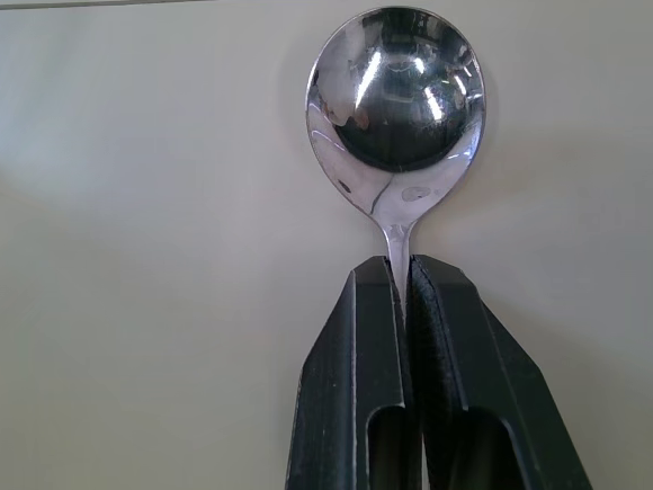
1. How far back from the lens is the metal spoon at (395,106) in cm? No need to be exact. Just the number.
10
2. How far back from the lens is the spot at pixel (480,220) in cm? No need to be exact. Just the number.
10
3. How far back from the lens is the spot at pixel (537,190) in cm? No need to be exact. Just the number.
10
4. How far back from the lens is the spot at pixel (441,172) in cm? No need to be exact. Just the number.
10
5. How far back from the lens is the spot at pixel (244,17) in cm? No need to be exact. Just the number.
14
